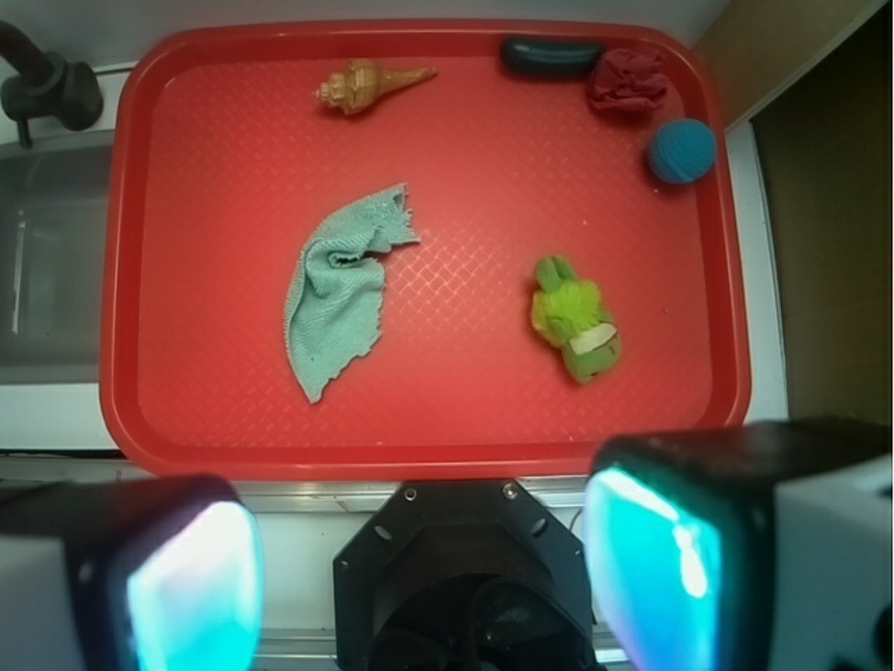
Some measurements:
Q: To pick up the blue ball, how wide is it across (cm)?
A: About 4.3 cm.
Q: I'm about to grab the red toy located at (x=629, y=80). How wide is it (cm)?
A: About 4.9 cm.
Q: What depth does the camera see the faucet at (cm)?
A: About 26.3 cm.
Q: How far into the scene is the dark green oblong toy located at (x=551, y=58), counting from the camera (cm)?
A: About 29.1 cm.
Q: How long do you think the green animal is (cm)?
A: About 7.2 cm.
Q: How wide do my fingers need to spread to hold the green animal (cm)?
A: About 4.1 cm.
